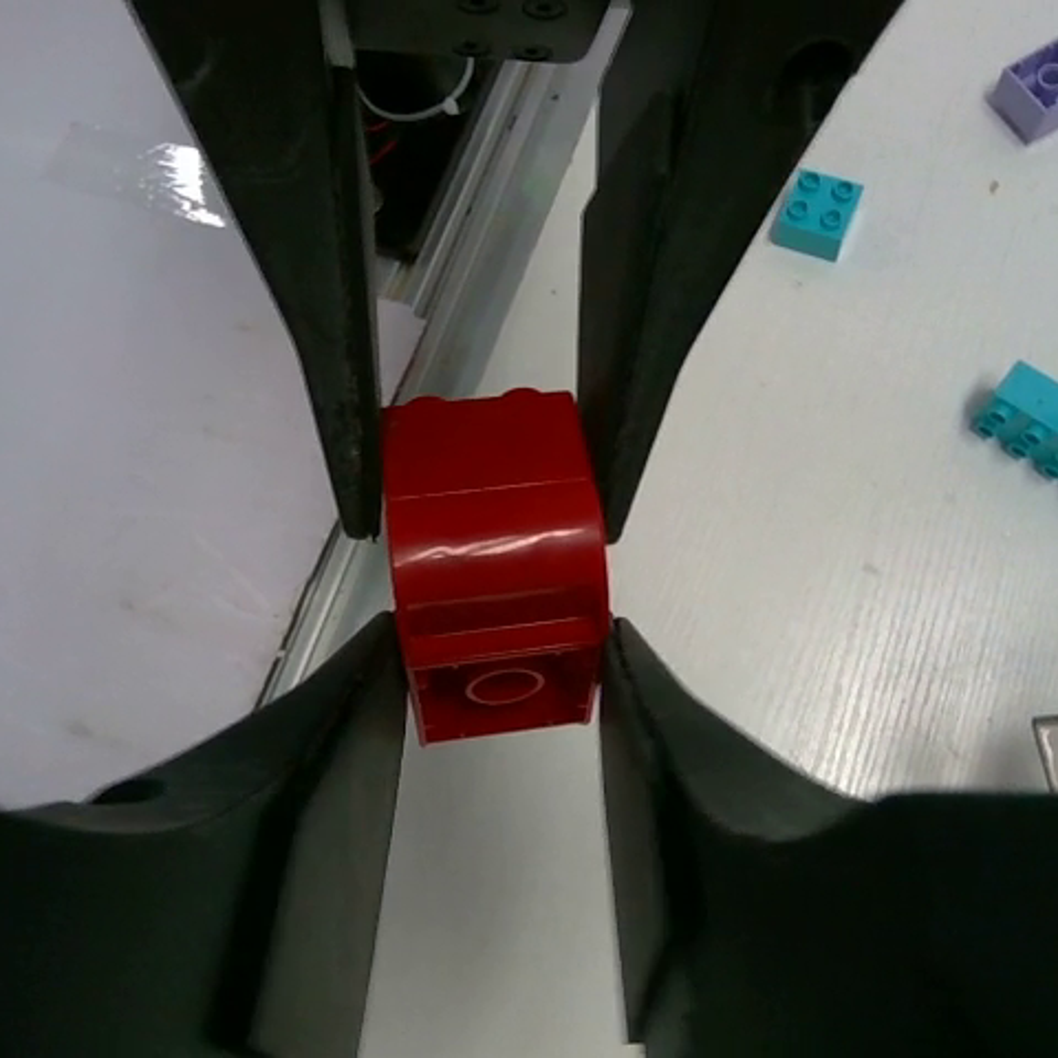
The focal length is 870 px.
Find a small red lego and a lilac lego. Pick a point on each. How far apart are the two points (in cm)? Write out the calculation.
Small red lego: pixel (494, 534), depth ≈ 12.8 cm
Lilac lego: pixel (1050, 87), depth ≈ 39.6 cm
Offset in the image plane ≈ 32.1 cm
Depth offset = 39.6 − 12.8 = 26.8 cm
Straight-line distance = √(offset in the image plane² + depth offset²) = √(32.1² + 26.8²) = 41.8 cm
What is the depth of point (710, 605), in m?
0.387
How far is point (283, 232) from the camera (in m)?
0.098
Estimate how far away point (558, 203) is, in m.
0.450
